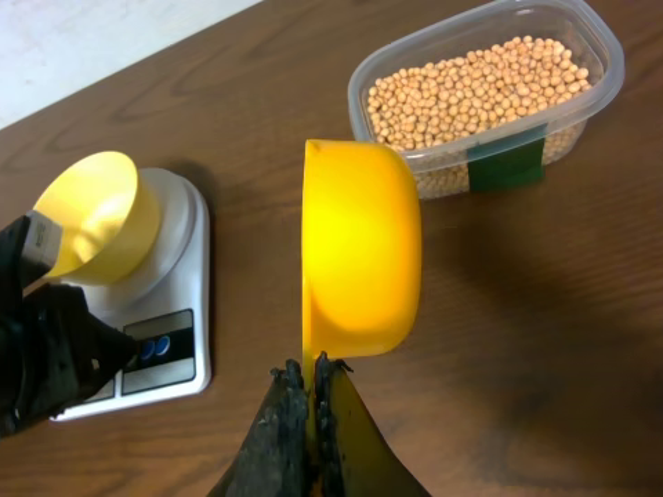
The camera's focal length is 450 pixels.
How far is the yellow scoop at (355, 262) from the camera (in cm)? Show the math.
Actual span ≈ 2.8 cm
Edges: (303, 262), (420, 262)
Span in the image = 420 − 303 = 117 px
Distance = focal length × actual span / span in the image = 450 × 2.8 / 117 = 10.8 cm
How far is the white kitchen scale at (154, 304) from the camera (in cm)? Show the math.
Actual span ≈ 20.0 cm
Edges: (131, 407), (177, 175)
Span in the image = √((177 − 131)² + (407 − 175)²) = 237 px
Distance = focal length × actual span / span in the image = 450 × 20.0 / 237 = 38.0 cm
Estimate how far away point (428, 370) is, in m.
0.28
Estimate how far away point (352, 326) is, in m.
0.10
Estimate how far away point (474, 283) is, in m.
0.29
